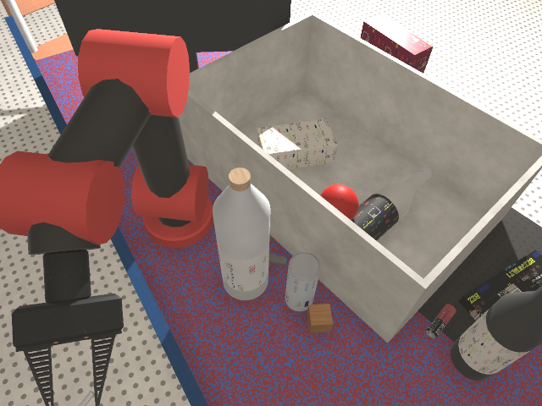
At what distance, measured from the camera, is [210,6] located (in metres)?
0.953

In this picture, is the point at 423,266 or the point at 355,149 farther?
the point at 355,149

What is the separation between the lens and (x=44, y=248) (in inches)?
20.28

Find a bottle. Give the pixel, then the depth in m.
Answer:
(242, 236), 0.635 m

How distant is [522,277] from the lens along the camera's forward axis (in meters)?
0.823

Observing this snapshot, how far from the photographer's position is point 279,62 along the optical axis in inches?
40.65

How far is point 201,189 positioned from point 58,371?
0.934 metres

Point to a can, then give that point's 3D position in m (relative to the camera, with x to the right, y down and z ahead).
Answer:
(301,281), at (0.050, 0.127, 0.701)

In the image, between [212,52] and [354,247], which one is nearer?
[354,247]

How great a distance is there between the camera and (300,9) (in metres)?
2.669

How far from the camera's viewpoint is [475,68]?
234.7 cm

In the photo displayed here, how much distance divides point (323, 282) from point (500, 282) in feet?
1.093

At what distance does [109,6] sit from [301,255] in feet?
2.245

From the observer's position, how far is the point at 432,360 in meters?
0.755

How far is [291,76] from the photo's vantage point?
110.2 centimetres

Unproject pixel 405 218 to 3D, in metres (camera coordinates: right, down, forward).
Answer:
(0.289, 0.034, 0.930)

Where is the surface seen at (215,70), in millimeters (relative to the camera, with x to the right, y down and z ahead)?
(-116, -276, 900)

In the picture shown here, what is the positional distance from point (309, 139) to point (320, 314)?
403 millimetres

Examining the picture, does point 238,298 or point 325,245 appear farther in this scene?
point 238,298
